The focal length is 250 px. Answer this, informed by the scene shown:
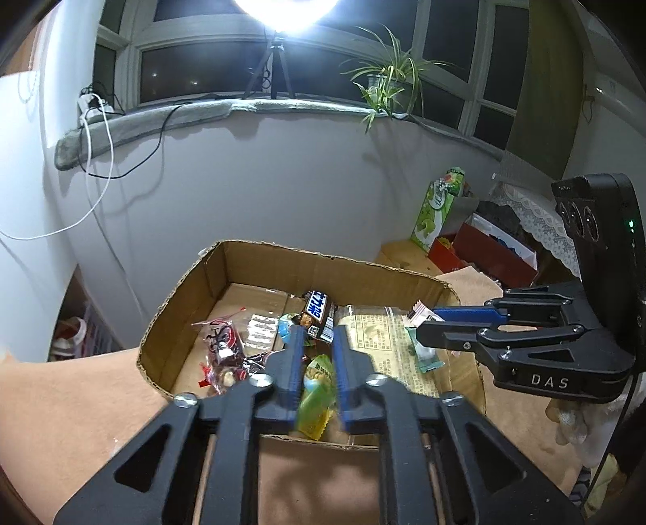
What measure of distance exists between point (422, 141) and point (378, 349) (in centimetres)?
70.1

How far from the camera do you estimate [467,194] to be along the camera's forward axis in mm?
781

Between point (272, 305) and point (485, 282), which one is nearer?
point (272, 305)

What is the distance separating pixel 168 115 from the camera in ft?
1.169

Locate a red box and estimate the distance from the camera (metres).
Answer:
(492,254), 0.646 metres

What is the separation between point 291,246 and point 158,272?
1.255ft

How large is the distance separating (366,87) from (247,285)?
67.9 cm

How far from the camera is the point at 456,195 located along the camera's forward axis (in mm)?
708

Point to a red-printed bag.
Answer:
[222, 346]

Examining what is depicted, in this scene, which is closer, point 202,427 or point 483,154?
point 202,427

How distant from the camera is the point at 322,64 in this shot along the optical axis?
23.36 inches

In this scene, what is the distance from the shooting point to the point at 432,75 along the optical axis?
3.861ft

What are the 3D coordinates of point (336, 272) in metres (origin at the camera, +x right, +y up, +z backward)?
(0.018, -0.004, -0.257)

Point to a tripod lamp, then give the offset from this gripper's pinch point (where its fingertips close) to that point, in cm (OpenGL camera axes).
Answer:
(274, 61), offset (-10.4, 52.4, -29.6)

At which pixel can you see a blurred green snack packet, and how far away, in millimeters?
[316,394], 167 millimeters

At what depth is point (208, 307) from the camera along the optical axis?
24.5cm

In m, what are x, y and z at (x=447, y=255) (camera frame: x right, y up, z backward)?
(0.431, 0.045, -0.750)

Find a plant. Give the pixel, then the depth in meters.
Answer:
[384, 84], 0.446 meters

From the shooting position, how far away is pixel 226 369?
6.42 inches

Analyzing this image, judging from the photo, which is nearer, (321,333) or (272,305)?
(321,333)

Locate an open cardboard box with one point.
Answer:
(250, 265)

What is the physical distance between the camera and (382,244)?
0.876m

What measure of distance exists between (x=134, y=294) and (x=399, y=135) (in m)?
0.879
